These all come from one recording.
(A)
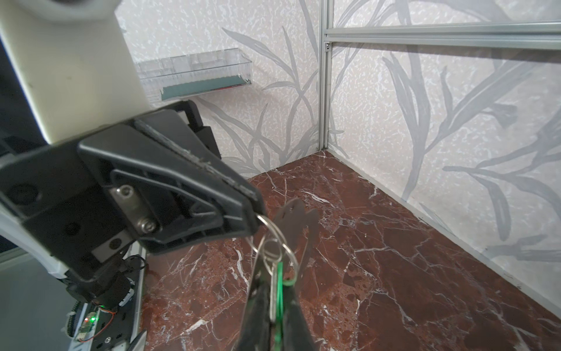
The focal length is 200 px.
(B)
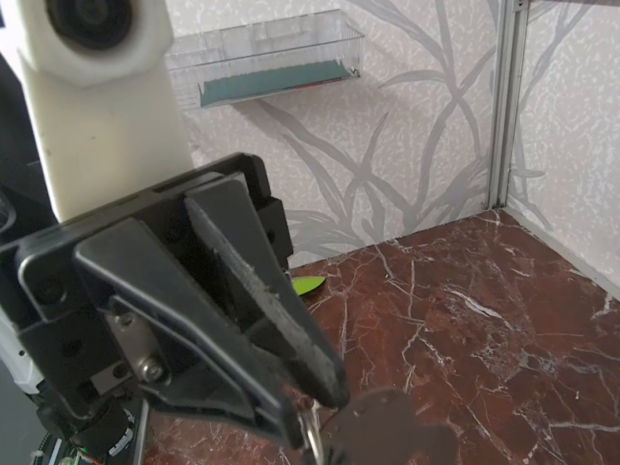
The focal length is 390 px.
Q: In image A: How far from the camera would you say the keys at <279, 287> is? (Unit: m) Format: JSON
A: {"result_m": 0.082}
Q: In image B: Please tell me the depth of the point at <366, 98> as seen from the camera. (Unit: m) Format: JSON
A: {"result_m": 0.720}
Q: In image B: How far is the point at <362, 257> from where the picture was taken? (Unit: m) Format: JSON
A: {"result_m": 0.762}
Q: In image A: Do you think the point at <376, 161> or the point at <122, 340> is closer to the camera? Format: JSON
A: {"result": "point at <122, 340>"}
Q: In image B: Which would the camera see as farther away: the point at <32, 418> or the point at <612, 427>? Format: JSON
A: {"result": "point at <32, 418>"}
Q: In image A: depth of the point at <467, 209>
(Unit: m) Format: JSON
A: {"result_m": 0.458}
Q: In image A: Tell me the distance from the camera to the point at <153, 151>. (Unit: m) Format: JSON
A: {"result_m": 0.083}
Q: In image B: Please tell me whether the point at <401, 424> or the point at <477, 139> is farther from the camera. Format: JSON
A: {"result": "point at <477, 139>"}
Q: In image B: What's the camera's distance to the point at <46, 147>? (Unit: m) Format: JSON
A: {"result_m": 0.119}
